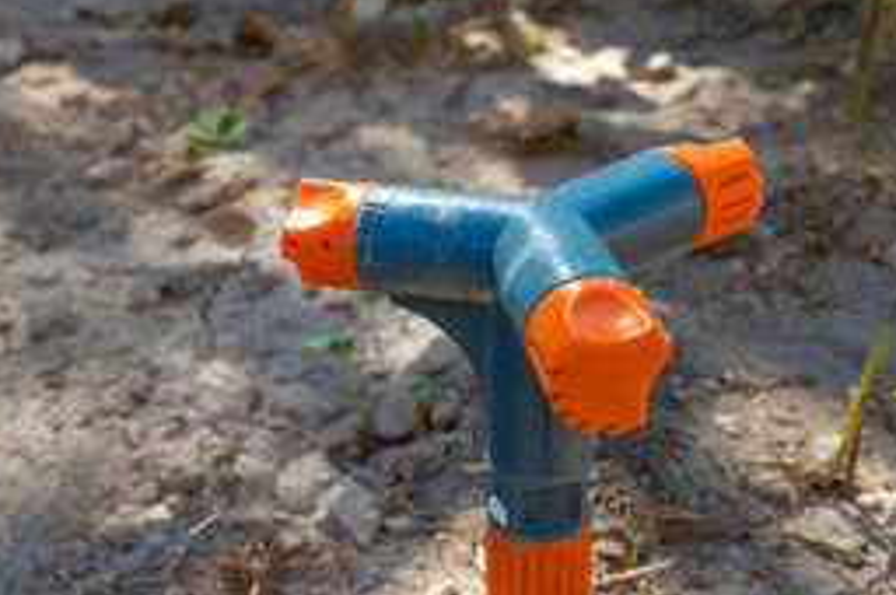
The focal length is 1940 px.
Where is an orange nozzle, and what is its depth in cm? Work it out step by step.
Position in the image: (596, 351)
Endpoints: (582, 278), (610, 432)
Size in pixels = √((610 − 582)² + (432 − 278)²) = 157 px
Actual size ≈ 3.6 cm
Depth = focal length × actual size / size in pixels = 1940 × 3.6 / 157 = 44.5 cm
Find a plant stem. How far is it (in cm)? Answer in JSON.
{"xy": [883, 337], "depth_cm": 60.6}
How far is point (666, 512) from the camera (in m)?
0.635
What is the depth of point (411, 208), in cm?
50.7
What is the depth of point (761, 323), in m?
0.715
